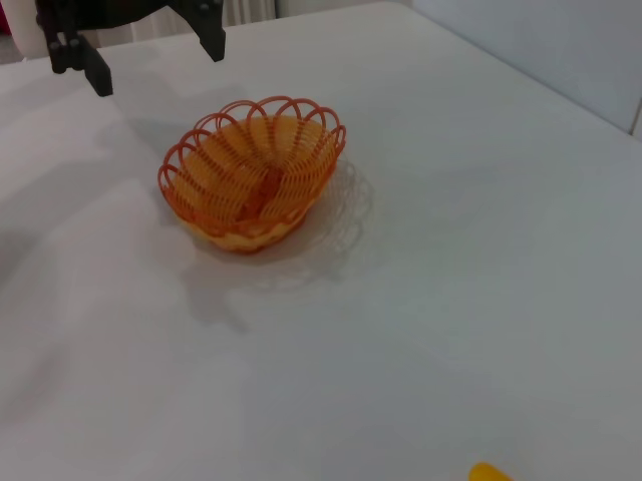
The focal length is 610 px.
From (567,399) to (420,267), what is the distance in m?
0.13

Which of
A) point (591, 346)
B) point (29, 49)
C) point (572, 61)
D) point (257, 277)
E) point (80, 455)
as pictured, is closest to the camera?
point (80, 455)

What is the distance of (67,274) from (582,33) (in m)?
0.50

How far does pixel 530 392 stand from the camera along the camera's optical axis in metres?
0.33

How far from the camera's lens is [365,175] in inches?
19.81

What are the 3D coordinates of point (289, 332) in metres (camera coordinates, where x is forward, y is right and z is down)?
(0.367, -0.023, 0.055)

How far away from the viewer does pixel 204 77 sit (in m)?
0.67

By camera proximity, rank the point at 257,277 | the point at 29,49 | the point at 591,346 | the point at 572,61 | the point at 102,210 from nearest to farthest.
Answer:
the point at 591,346
the point at 257,277
the point at 102,210
the point at 572,61
the point at 29,49

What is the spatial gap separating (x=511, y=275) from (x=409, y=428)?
0.464 ft

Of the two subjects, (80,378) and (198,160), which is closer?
(80,378)

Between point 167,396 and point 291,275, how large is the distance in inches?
4.57

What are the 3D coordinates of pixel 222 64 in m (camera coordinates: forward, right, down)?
(0.697, -0.119, -0.202)

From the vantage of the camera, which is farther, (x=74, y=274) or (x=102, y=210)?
(x=102, y=210)

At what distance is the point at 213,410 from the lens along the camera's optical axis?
32.4 centimetres

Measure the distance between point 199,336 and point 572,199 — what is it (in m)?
0.30

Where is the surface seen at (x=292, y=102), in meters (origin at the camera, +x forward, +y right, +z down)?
(0.561, -0.032, -0.128)

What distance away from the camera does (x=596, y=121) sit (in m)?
0.57

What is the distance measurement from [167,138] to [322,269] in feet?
0.78

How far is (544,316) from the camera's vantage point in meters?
0.37

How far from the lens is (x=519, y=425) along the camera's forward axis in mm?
313

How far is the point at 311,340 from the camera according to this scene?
36.2cm

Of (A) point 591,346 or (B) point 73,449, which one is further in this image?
(A) point 591,346

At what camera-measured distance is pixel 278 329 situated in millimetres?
369
